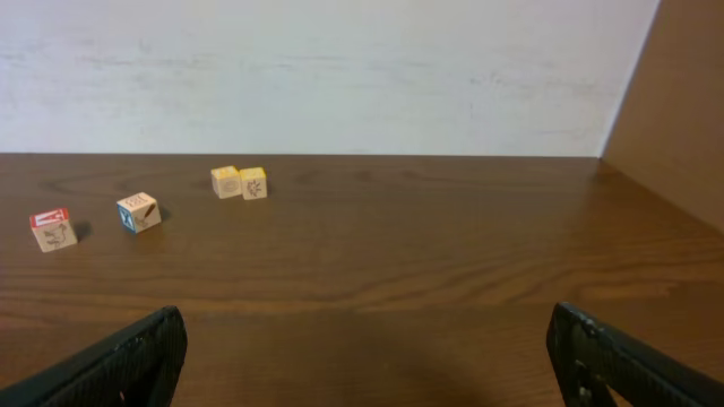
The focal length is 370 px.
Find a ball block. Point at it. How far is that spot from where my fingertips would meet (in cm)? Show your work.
Where the fingertips would meet: pixel (357, 336), depth: about 9.5 cm
Ball block: pixel (252, 175), depth: about 46.6 cm
Forward = object depth - fingertip depth = 46.6 - 9.5 = 37.1 cm
Right of the fingertips: about -13.4 cm
Down from the fingertips: about -6.8 cm
Straight-line distance = sqrt(forward^2 + right^2 + down^2) = sqrt(37.1^2 + (-13.4)^2 + (-6.8)^2) = 40.0 cm
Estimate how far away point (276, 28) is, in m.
0.505
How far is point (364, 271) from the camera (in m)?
0.367
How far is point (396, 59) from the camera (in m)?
0.545
